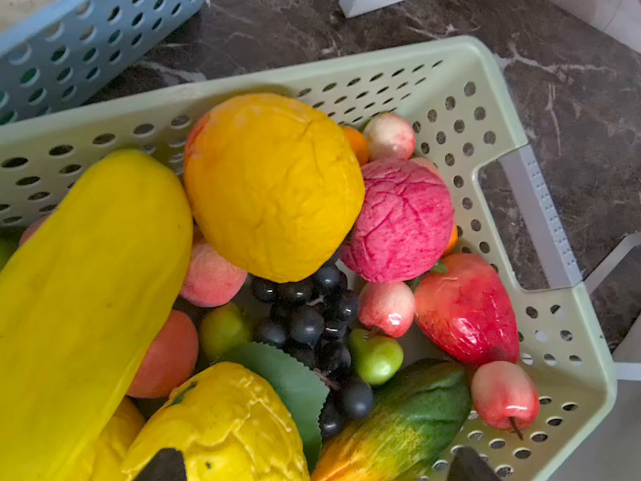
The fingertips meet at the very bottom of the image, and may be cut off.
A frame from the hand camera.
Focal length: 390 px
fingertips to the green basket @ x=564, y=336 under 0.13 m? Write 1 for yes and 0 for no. 0
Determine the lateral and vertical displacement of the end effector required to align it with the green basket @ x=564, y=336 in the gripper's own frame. 0.150 m right, then 0.058 m down
